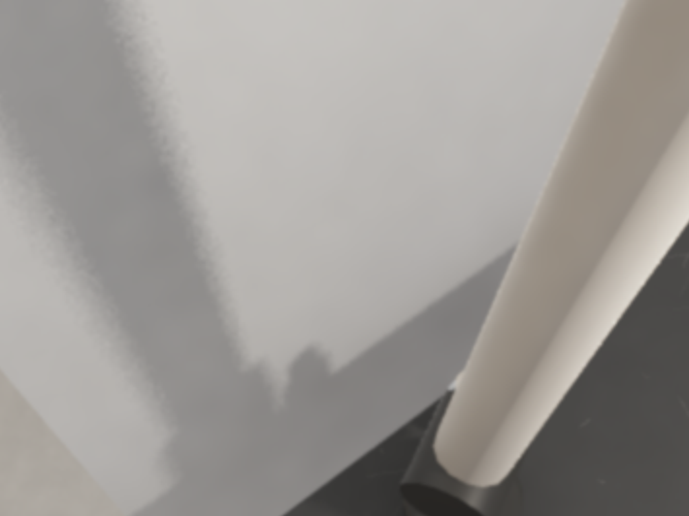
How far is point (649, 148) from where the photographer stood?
0.302m

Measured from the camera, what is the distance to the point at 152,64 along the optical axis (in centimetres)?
55.0

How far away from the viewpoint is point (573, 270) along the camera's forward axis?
377 millimetres

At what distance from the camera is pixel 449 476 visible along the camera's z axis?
0.634 m

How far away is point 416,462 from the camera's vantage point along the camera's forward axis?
659mm

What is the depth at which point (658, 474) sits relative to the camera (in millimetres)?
774

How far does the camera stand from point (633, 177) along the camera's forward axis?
0.317 metres

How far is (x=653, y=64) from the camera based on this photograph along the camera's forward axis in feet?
0.912

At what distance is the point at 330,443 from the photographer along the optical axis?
1.136 m
